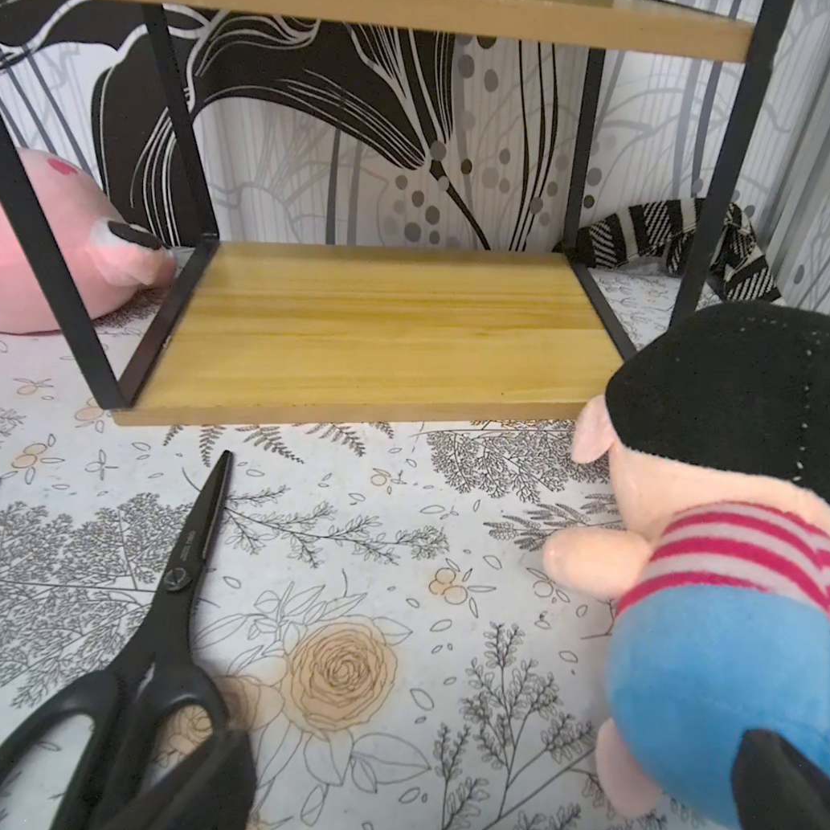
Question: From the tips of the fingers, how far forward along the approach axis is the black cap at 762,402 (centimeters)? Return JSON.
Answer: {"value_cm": 11.0}

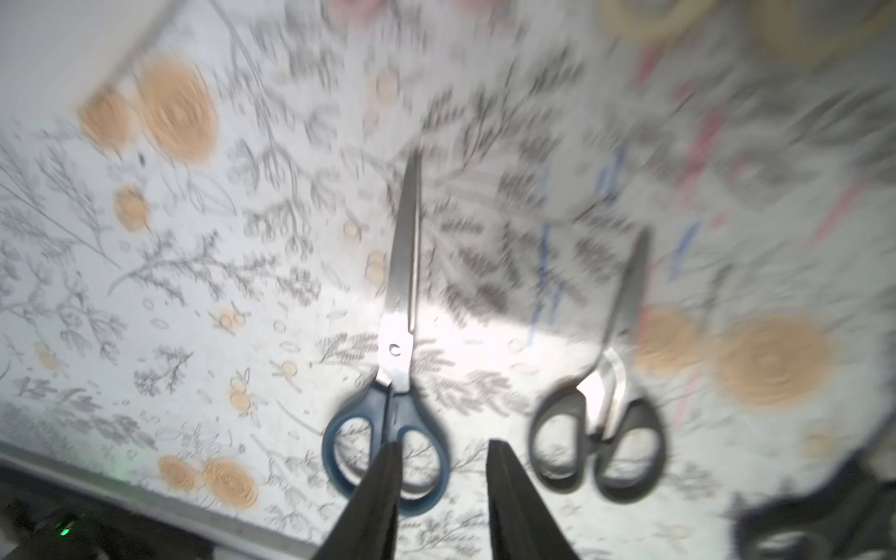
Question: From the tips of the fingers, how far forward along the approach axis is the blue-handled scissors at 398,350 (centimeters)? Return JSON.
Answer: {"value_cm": 5.9}

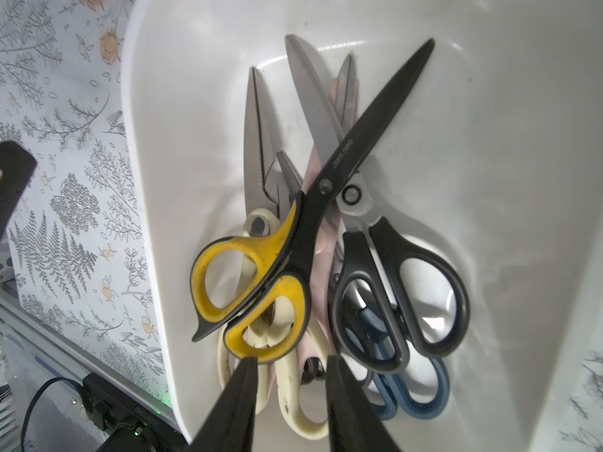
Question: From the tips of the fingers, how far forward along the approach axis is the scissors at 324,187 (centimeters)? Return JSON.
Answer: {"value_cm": 5.7}

